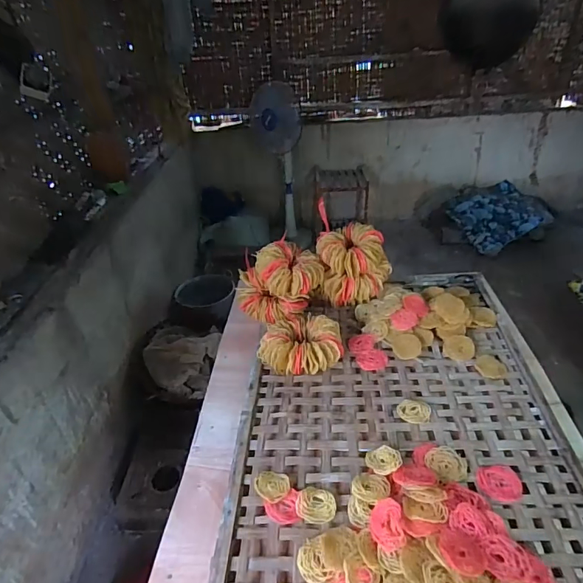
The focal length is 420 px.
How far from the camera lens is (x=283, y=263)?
1024mm

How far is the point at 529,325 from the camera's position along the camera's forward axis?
2.005 meters

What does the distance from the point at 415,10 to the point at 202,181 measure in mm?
1513

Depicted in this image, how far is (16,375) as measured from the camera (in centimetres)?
102.7

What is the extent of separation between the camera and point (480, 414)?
2.793 feet

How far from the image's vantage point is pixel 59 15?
1292 mm

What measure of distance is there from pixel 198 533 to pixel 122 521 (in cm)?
75.7

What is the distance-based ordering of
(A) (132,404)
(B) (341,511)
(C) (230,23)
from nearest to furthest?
(B) (341,511) < (A) (132,404) < (C) (230,23)

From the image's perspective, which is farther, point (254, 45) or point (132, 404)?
point (254, 45)

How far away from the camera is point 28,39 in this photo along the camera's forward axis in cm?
119.0

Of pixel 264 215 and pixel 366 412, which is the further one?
pixel 264 215

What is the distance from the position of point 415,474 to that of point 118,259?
131.2cm

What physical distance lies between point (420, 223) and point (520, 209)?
587mm

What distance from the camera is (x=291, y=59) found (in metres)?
2.324

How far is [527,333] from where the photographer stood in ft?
6.484

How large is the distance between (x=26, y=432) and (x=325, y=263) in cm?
86.6

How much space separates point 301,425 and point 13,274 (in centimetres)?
92.1

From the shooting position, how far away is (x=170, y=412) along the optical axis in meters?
1.444

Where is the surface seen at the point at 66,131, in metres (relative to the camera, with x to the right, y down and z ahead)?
(-0.747, -0.529, 1.390)

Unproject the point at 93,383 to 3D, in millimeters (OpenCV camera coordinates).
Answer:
(-655, 304, 1385)

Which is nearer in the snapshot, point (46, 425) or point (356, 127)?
point (46, 425)

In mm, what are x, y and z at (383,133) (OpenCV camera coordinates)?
(570, -983, 2603)

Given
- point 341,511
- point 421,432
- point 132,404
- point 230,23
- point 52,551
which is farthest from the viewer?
point 230,23
